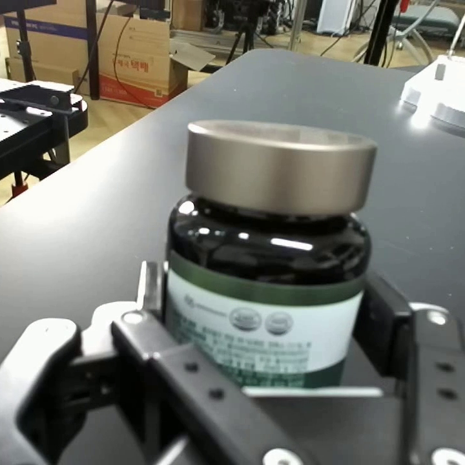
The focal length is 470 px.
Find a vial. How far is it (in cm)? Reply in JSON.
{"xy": [268, 241], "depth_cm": 11.9}
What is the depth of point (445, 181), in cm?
46.0
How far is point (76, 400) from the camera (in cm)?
11.4
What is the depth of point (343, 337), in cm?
13.3
